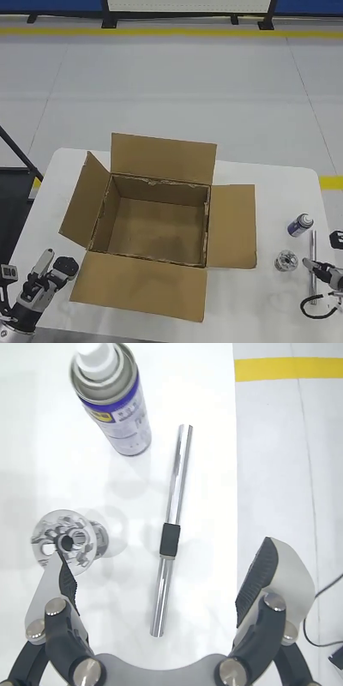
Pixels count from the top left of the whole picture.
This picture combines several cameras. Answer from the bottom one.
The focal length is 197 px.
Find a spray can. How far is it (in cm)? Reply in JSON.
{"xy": [114, 399], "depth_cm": 12.4}
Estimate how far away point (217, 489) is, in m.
0.218
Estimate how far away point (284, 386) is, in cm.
77.3
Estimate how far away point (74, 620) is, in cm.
8.0
